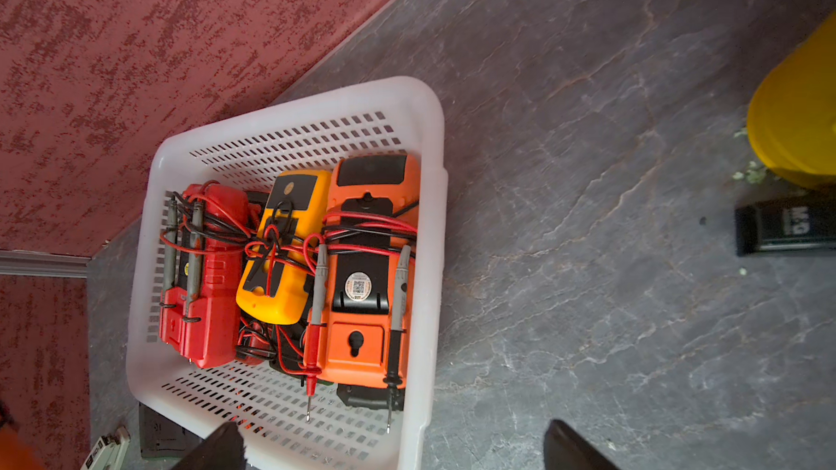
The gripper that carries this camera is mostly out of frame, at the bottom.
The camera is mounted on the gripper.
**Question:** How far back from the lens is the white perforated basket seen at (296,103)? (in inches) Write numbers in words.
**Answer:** Ten inches

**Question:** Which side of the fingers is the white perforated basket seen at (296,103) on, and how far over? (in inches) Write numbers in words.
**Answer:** Three inches left

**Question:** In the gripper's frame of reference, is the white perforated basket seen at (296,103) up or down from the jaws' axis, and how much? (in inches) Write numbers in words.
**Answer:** Three inches up

